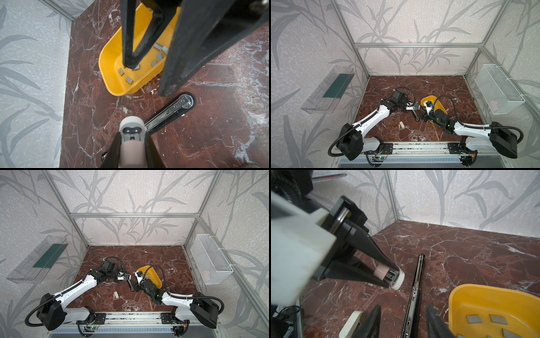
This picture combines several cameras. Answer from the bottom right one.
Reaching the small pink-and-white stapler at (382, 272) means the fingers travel 0.03 m left, 0.01 m up and 0.04 m forward.
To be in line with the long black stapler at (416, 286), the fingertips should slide 0.04 m right.
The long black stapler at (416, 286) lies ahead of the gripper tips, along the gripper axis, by 0.14 m.
